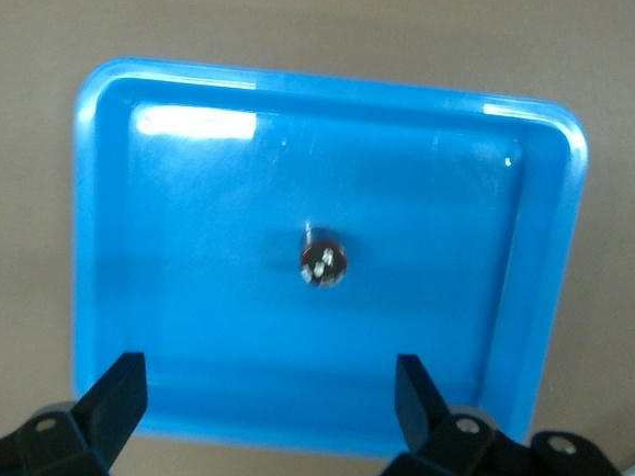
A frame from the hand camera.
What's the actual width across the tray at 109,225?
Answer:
Probably around 0.334 m.
